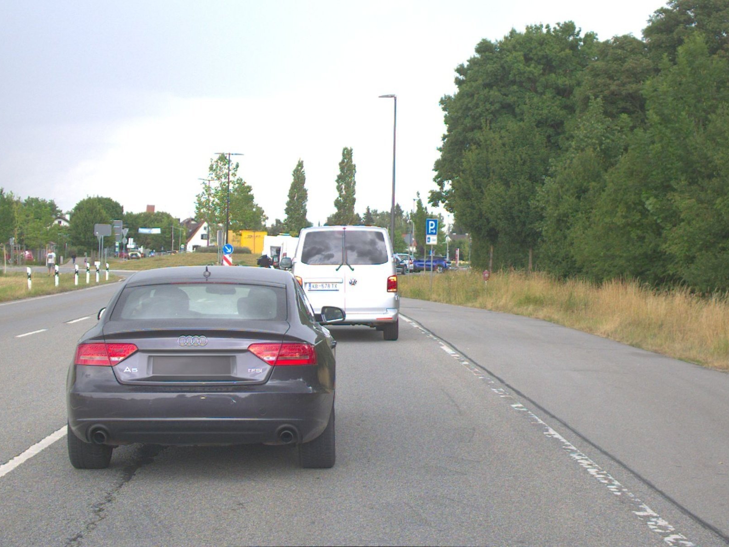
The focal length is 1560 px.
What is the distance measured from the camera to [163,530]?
8668 mm

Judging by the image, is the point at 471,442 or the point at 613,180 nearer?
the point at 471,442

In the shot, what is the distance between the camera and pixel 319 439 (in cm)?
999

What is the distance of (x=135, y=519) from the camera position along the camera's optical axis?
8.93 metres

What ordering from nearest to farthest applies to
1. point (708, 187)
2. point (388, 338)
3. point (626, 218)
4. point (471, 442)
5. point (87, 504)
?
1. point (87, 504)
2. point (471, 442)
3. point (388, 338)
4. point (708, 187)
5. point (626, 218)

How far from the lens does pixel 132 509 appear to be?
365 inches

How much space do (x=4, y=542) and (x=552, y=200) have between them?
56.5 m

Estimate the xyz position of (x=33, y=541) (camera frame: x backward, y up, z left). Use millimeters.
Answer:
(-8219, -1405, 1746)

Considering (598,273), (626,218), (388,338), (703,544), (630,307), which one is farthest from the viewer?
(598,273)

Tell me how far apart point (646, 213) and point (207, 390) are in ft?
118

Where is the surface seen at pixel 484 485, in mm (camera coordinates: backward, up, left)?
(-10277, -1382, -789)

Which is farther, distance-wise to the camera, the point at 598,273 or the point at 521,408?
the point at 598,273

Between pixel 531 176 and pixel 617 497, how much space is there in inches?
2161

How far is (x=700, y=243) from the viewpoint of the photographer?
4054 cm

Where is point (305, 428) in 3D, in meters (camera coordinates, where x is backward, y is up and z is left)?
(-9.78, -0.96, 0.37)

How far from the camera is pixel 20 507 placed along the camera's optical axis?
364 inches

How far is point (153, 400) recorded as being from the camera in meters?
9.69

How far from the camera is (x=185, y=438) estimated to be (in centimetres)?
967

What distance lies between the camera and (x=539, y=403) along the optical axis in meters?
15.9

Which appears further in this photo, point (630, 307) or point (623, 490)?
point (630, 307)

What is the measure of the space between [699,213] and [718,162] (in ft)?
8.36

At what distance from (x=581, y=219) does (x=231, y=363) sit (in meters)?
46.0

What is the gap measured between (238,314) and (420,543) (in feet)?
8.50
